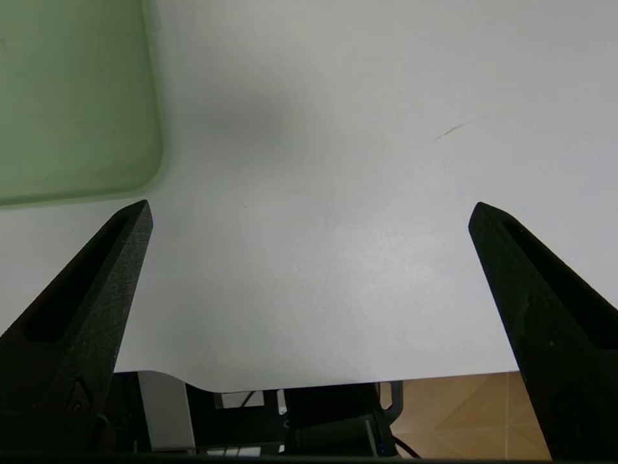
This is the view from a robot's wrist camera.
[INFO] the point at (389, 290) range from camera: 0.324 m
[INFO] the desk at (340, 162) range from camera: 0.303 m
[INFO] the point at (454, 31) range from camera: 0.289 m
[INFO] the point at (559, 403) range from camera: 0.081 m
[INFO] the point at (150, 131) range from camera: 0.290 m
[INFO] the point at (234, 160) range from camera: 0.299 m
